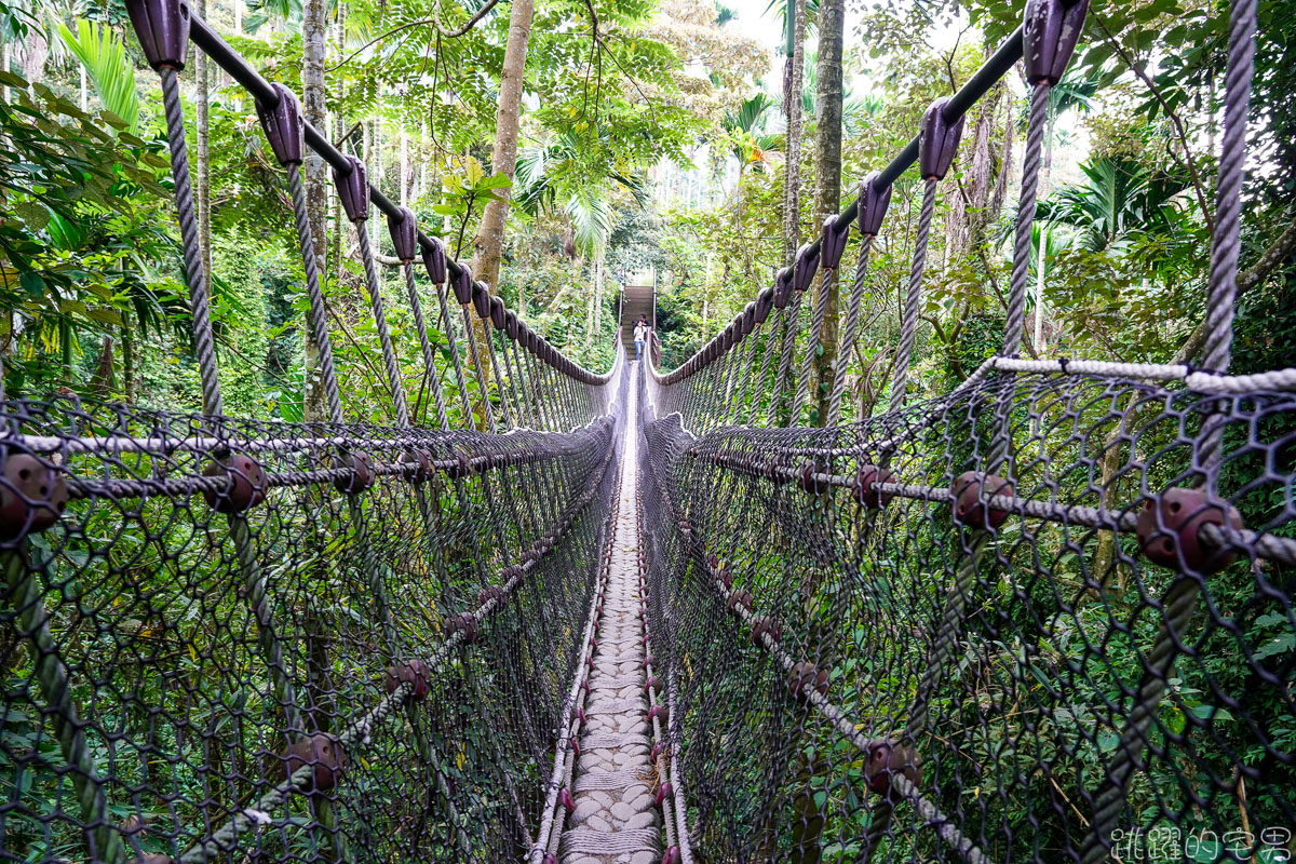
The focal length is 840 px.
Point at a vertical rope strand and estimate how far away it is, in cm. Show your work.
Location: (190, 242)
Opposite edges: (167, 66), (214, 414)
Size in pixels = √((214 − 167)² + (414 − 66)²) = 351 px
True size ≈ 75.0 cm
Distance from the camera = focal length × true size / size in pixels = 840 × 75.0 / 351 = 179.5 cm
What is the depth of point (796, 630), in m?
2.684
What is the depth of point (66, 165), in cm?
230.6
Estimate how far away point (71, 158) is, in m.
2.339
